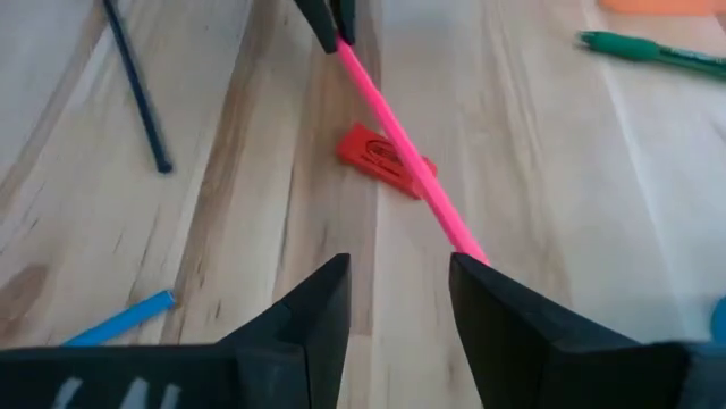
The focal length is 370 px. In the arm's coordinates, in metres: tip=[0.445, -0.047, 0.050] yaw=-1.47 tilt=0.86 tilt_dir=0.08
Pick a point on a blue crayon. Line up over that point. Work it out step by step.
Blue crayon: pixel (160, 302)
Where the gripper would land: (391, 308)
Gap right in the picture: about -0.097 m
Gap up in the picture: about 0.001 m
Picture right, in the arm's axes = (cos(yaw), sin(yaw)) = (cos(-1.47), sin(-1.47)) = (0.101, -0.995)
Picture up, in the arm's axes = (-sin(yaw), cos(yaw)) = (0.995, 0.101)
Move = gap right * picture right + gap up * picture up = -0.097 * (0.101, -0.995) + 0.001 * (0.995, 0.101) = (-0.009, 0.097) m
Goal = tip + move = (0.445, -0.047) + (-0.009, 0.097) = (0.436, 0.050) m
Length of the move = sqrt((-0.009)^2 + 0.097^2) = 0.097 m
Lined up to begin with (within 0.02 m)? 0.097 >= 0.02, so no
